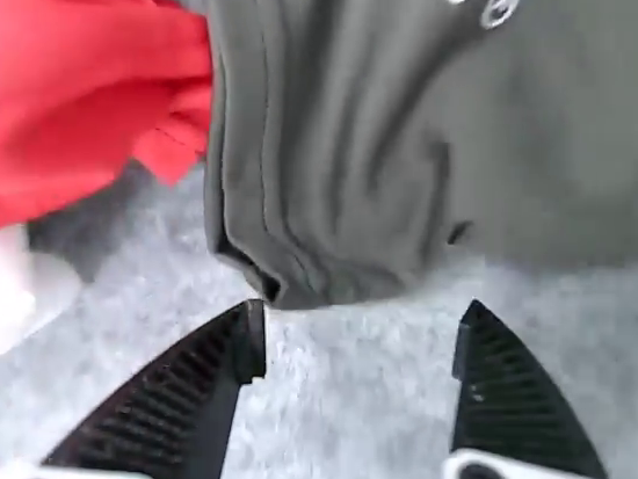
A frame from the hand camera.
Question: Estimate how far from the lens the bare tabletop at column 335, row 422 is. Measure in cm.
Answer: 17.5 centimetres

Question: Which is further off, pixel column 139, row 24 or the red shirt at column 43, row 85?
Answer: Pixel column 139, row 24

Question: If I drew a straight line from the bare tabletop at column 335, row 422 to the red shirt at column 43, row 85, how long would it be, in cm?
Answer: 13.2 centimetres

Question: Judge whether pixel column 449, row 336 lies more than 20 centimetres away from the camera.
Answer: No

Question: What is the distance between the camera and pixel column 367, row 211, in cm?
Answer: 14.5 centimetres

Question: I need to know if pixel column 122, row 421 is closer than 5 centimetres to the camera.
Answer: No

